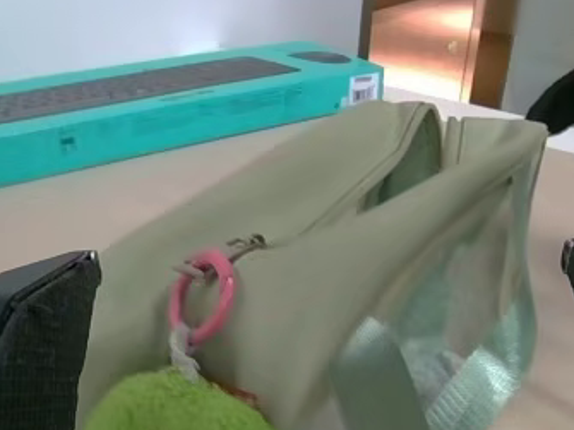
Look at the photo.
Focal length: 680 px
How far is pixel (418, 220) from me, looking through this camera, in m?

0.219 m

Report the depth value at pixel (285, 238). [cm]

22.1 cm

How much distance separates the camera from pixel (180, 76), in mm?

727 mm

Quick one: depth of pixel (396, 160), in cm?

27.6 cm

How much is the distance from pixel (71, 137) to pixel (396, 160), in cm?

38.3 cm

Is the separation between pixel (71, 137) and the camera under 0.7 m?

yes

